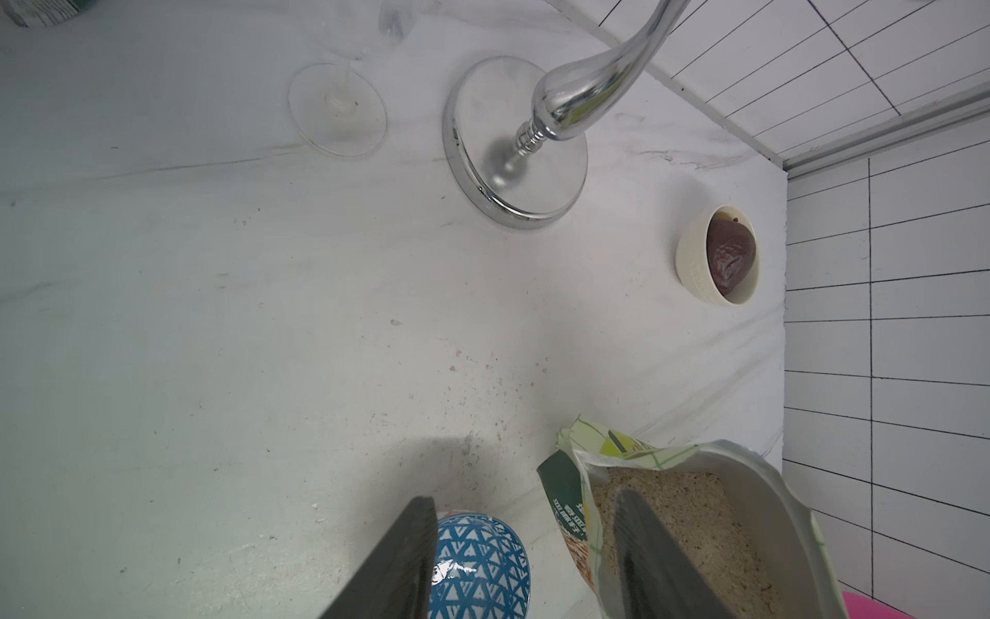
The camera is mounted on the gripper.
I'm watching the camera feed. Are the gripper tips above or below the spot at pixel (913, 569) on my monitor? above
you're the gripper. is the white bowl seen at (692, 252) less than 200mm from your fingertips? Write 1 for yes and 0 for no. 0
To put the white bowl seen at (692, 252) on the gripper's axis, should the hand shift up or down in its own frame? down
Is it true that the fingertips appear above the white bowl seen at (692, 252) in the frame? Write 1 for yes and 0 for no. 0
